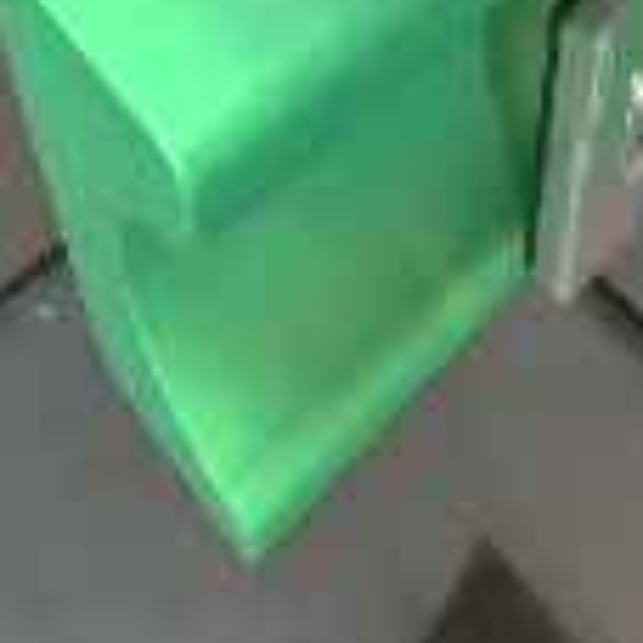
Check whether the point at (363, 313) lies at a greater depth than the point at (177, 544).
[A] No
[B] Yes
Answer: [A]
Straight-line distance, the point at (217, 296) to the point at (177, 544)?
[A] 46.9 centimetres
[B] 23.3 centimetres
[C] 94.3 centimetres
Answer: [B]
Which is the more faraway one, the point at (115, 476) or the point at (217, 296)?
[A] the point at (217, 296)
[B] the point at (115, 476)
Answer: [B]
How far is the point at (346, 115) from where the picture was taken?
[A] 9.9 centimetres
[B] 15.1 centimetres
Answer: [A]
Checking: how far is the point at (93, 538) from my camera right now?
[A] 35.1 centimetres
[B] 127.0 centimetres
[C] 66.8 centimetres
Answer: [A]
